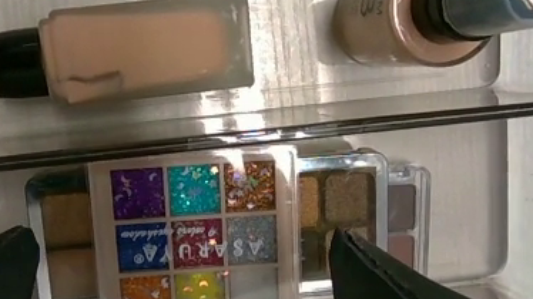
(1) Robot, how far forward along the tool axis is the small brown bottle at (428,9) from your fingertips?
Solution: approximately 5.6 cm
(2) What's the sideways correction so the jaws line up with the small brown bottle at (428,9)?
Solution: 6.9 cm right
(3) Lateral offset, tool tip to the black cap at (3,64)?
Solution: 6.2 cm left
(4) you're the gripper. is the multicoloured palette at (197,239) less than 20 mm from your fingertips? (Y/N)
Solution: N
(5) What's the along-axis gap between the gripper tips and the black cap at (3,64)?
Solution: approximately 6.5 cm
